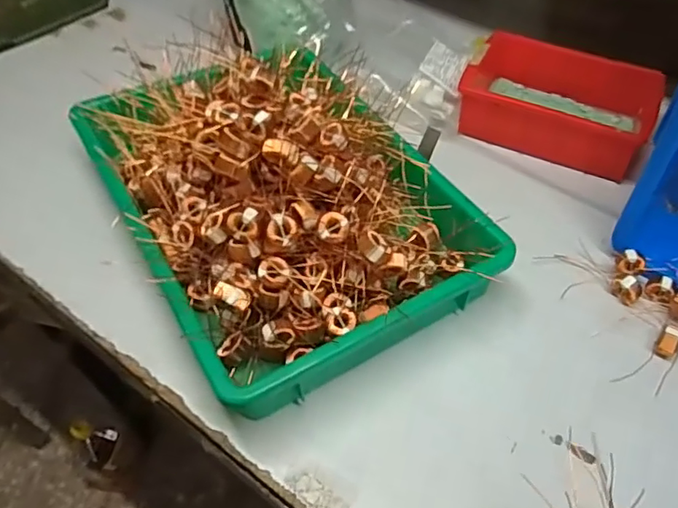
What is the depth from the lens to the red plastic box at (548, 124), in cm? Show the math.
Edges: (462, 74), (653, 132)
Real size across the line of sight ≈ 22.3 cm
Apparent size = √((653 - 462)² + (132 - 74)²) = 200 px
Focal length ≈ 540 px
Distance from the camera = focal length × real size / apparent size = 540 × 22.3 / 200 = 60.2 cm
